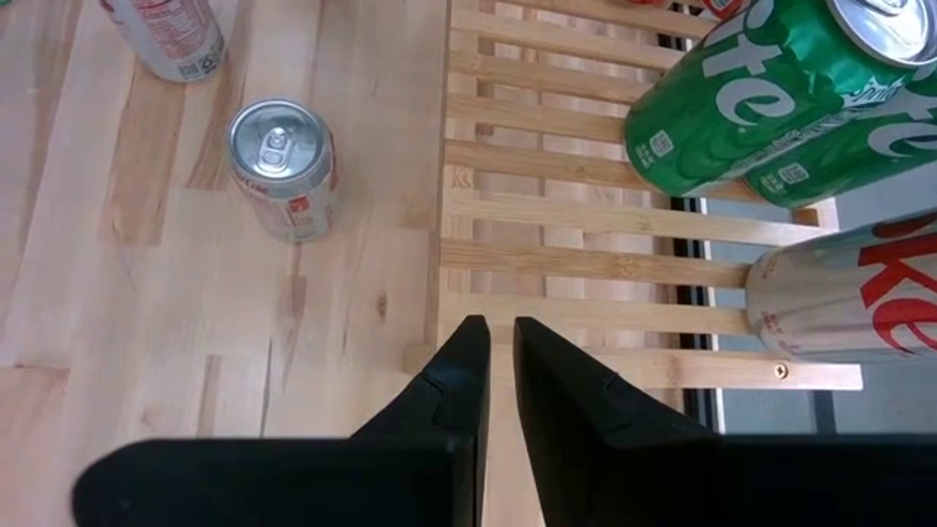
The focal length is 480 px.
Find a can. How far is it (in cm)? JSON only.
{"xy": [281, 148], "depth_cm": 27.6}
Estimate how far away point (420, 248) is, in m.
0.405
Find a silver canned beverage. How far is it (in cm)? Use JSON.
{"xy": [170, 31], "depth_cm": 32.7}
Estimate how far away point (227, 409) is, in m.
0.349
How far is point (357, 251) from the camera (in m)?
0.393
